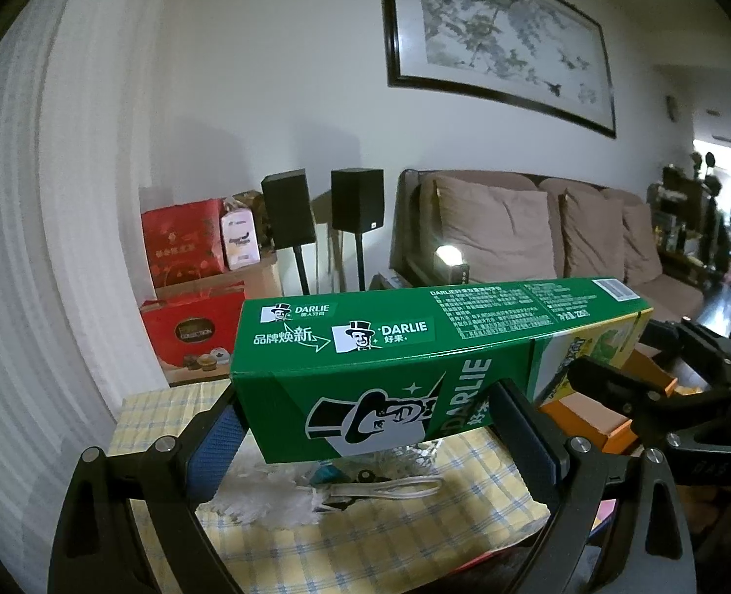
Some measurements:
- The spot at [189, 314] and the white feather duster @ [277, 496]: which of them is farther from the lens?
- Looks like the spot at [189, 314].
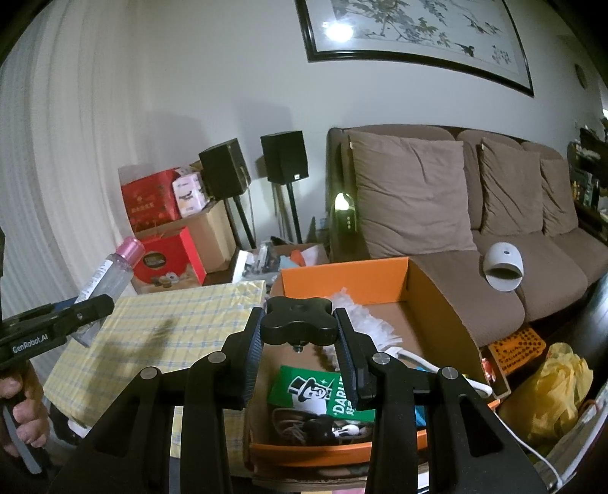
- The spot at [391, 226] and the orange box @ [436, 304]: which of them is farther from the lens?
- Looks like the spot at [391, 226].
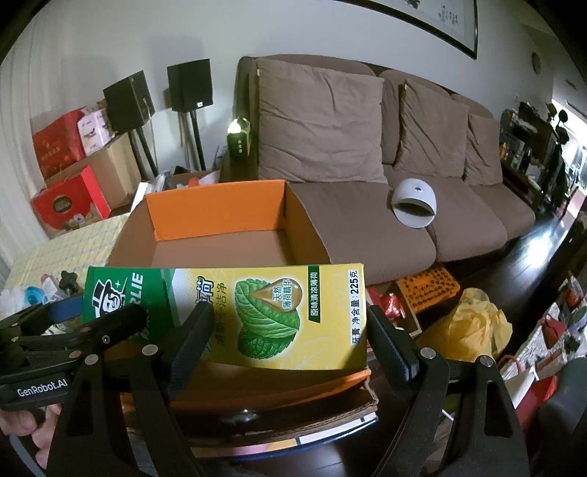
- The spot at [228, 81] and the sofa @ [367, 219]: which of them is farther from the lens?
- Looks like the spot at [228, 81].
